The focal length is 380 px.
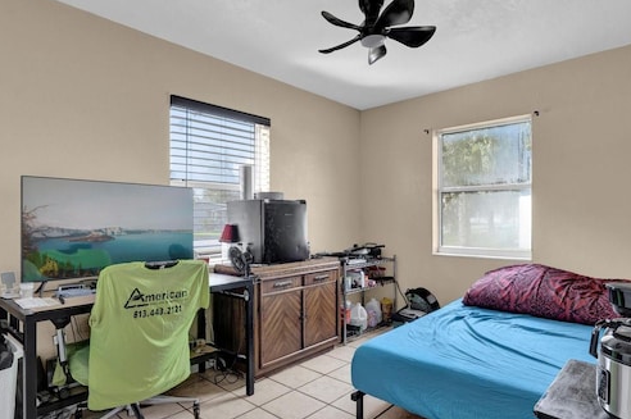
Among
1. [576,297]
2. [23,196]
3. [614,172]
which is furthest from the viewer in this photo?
[614,172]

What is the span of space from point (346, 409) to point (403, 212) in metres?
2.58

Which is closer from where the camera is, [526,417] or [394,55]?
[526,417]

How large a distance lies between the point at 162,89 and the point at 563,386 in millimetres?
3086

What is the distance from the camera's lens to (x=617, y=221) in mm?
3184

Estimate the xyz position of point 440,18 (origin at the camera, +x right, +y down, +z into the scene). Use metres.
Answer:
(0.89, -1.36, 2.73)

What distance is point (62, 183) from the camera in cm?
228

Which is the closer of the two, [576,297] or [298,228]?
[576,297]

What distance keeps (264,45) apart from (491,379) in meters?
2.83

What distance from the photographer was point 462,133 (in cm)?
423

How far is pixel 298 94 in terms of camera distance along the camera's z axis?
4146mm

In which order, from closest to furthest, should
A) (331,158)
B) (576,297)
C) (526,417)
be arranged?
(526,417) < (576,297) < (331,158)

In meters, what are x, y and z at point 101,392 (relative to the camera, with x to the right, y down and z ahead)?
(-1.06, 0.91, 1.83)

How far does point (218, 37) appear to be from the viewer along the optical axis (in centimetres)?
298

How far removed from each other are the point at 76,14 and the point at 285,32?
1418 millimetres

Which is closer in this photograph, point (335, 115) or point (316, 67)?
point (316, 67)

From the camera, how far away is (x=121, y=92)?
276 cm

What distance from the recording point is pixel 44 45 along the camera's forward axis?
2422 millimetres

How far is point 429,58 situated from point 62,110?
290 cm

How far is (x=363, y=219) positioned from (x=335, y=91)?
1648mm

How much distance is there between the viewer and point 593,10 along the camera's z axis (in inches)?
104

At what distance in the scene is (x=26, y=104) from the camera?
2.34 metres

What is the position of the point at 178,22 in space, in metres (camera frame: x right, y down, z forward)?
(-0.98, -1.34, 2.75)
